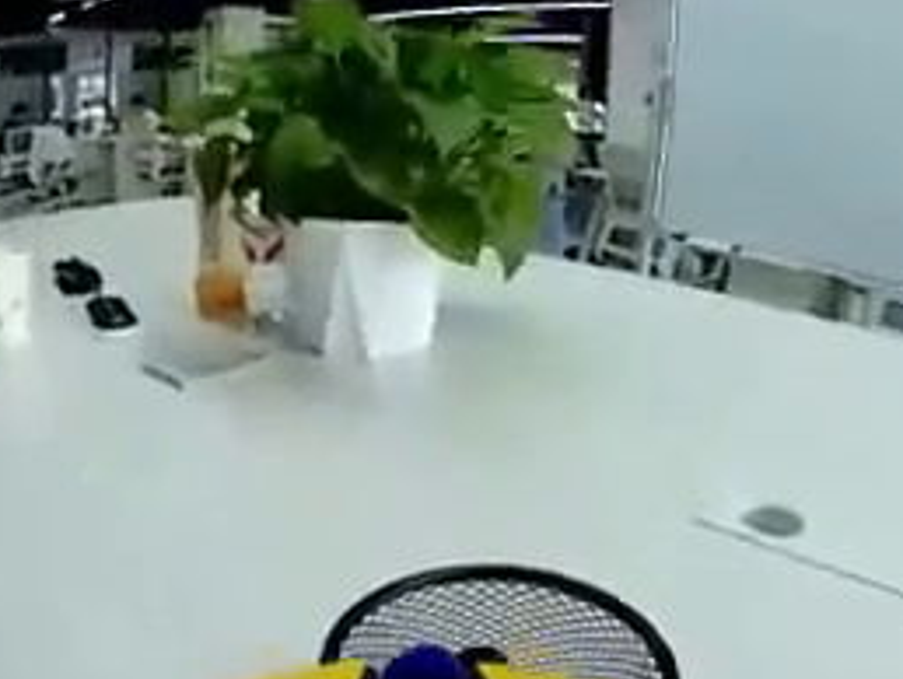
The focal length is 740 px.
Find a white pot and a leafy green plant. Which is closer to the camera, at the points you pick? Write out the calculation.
White pot: at (358, 278), depth: about 63.7 cm
Leafy green plant: at (358, 120), depth: about 56.6 cm
Compare the depths: 56.6 < 63.7
Closer: leafy green plant
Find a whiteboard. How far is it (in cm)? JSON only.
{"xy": [866, 92], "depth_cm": 96.3}
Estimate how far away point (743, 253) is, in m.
1.179
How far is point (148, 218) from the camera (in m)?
1.527
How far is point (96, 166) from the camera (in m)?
5.231
